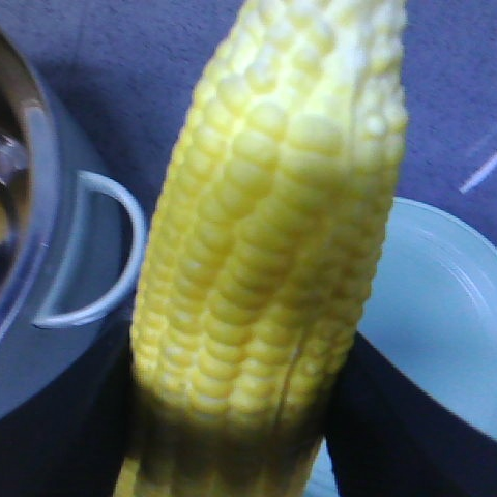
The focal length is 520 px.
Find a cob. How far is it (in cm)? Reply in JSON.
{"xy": [276, 199], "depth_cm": 8.0}
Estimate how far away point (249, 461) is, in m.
0.096
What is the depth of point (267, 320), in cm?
8.9
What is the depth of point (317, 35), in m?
0.077
